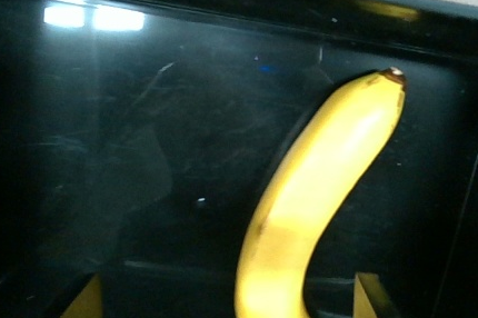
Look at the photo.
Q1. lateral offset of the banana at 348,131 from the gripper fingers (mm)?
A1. right 55

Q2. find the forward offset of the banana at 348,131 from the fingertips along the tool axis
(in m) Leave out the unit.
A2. 0.045

